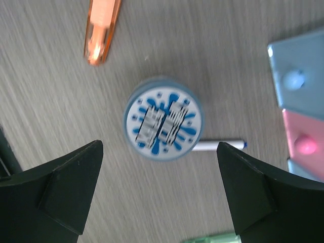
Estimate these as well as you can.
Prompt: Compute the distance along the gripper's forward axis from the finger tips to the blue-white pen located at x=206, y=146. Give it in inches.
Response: ~2 inches

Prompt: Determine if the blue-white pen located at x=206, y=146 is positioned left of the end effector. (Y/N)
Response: N

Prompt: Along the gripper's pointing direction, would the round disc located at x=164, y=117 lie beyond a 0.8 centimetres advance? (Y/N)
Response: Y

